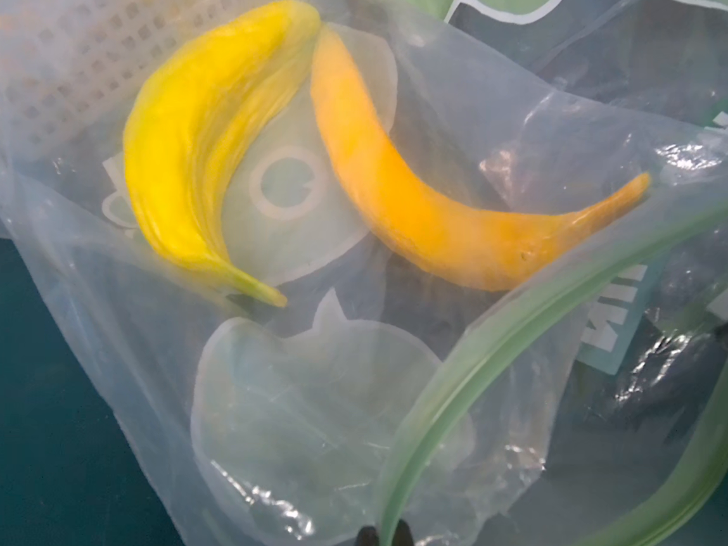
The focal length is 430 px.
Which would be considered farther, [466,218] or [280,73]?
[280,73]

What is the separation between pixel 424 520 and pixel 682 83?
0.690ft

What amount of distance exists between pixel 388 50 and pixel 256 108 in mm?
71

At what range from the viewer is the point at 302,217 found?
0.198 m

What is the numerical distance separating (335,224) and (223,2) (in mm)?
130

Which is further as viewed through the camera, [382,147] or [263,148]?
[263,148]

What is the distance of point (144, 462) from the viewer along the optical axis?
18.4cm

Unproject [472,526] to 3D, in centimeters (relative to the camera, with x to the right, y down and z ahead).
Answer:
(4.0, 8.6, 15.3)

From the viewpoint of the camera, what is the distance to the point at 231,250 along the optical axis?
0.642ft

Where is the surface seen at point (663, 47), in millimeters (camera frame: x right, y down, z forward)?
(143, -101, 196)

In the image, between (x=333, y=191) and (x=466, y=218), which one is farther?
(x=333, y=191)

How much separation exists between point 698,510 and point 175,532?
199mm

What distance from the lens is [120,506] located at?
0.594 ft

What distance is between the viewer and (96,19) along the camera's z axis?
0.206m

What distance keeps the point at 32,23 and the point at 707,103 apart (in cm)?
30.0

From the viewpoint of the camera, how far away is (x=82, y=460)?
0.625 ft

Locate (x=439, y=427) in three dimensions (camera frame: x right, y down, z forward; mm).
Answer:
(19, 35, 104)

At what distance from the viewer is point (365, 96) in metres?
0.194

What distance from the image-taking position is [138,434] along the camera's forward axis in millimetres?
185

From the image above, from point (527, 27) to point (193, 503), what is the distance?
25.4cm

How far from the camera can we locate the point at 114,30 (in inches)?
8.33
